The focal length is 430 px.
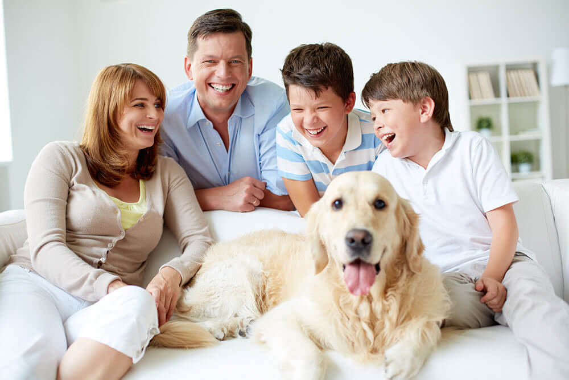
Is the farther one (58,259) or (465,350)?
(58,259)

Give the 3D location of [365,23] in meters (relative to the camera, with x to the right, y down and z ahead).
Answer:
(1.03, -2.13, 5.52)

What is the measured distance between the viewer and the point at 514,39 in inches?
218

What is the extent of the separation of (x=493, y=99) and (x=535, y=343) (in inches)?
187

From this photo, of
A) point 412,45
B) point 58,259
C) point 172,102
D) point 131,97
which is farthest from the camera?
point 412,45

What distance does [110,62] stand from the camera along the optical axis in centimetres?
562

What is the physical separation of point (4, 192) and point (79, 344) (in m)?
3.67

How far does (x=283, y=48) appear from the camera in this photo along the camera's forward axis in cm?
560

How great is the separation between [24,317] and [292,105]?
4.34 ft

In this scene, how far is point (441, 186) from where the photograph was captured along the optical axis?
65.9 inches

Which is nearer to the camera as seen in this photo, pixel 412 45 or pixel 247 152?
pixel 247 152

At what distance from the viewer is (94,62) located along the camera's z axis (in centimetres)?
554

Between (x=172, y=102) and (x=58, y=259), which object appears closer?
(x=58, y=259)

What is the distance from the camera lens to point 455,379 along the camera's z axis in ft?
3.79

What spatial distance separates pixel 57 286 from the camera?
1.58 meters

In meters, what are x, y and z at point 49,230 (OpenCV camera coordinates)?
(-0.86, 0.15, 1.58)

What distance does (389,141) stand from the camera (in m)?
1.82

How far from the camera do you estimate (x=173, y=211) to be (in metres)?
2.00

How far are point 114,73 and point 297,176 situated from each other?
943 mm

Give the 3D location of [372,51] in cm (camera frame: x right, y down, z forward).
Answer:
(114, -179, 555)

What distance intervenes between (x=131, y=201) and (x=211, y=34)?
95 centimetres

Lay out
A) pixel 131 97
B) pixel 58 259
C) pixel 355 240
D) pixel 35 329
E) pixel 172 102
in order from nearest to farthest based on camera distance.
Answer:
1. pixel 355 240
2. pixel 35 329
3. pixel 58 259
4. pixel 131 97
5. pixel 172 102

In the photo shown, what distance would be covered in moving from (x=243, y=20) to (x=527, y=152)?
12.8 ft
